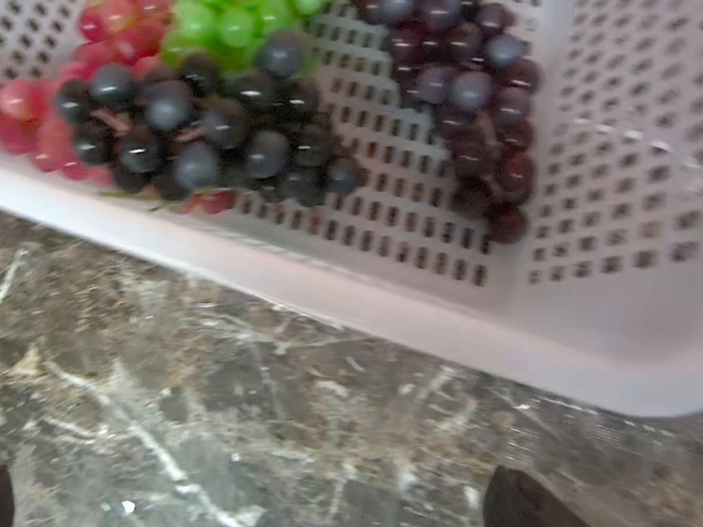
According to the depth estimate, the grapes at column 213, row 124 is 17 centimeters from the camera.
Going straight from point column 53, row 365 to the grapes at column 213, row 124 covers 16 centimeters.
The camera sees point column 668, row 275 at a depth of 20 centimeters.
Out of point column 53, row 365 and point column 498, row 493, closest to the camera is point column 498, row 493.
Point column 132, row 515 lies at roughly 23 centimeters from the camera.
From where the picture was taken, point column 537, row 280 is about 26 centimeters away.
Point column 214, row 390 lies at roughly 25 centimeters from the camera.
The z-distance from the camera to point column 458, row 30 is 24 centimeters.
